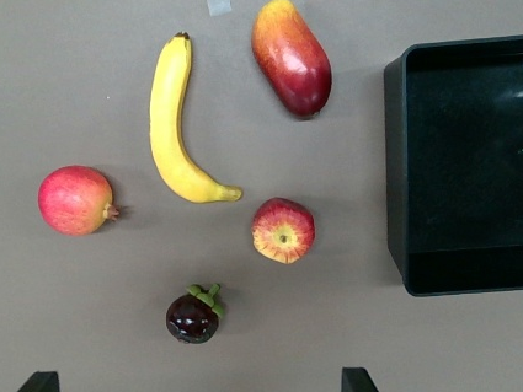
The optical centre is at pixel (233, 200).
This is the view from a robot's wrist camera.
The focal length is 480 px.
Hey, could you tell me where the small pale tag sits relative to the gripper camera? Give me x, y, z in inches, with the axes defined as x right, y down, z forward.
(-0.6, -8.4, 20.0)
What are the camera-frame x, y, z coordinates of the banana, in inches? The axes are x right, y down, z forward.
(-2.6, -2.7, 19.9)
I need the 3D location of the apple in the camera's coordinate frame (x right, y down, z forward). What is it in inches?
(2.0, 1.2, 19.7)
